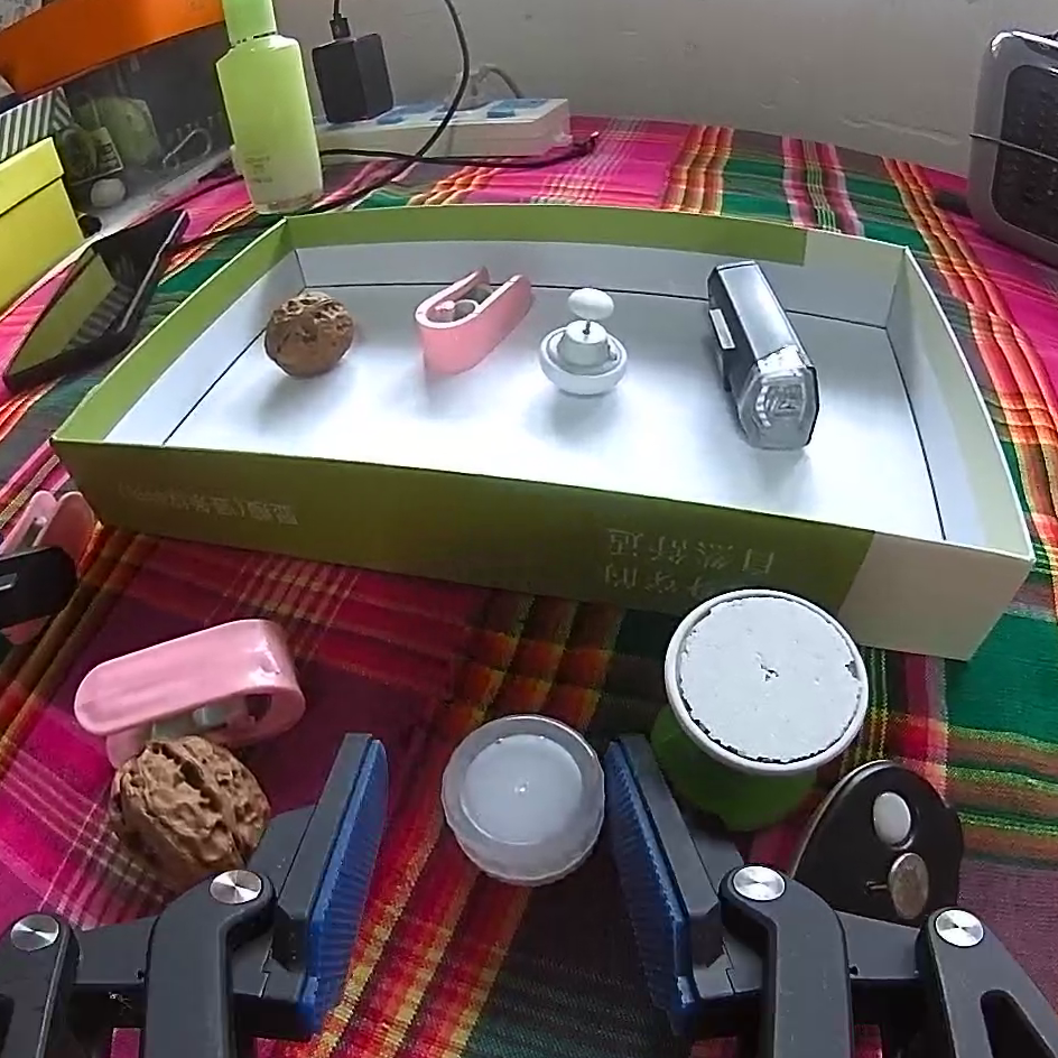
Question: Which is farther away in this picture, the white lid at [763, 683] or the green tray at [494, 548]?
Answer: That would be the green tray.

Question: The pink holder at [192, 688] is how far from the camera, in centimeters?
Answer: The depth is 12.4 centimeters.

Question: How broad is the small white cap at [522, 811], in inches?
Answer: 1.1 inches, roughly.

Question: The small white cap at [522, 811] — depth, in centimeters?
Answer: Roughly 10.7 centimeters.

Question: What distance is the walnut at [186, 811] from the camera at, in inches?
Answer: Around 4.2 inches.

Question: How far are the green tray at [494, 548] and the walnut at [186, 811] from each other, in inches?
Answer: Around 3.1 inches, point to point.

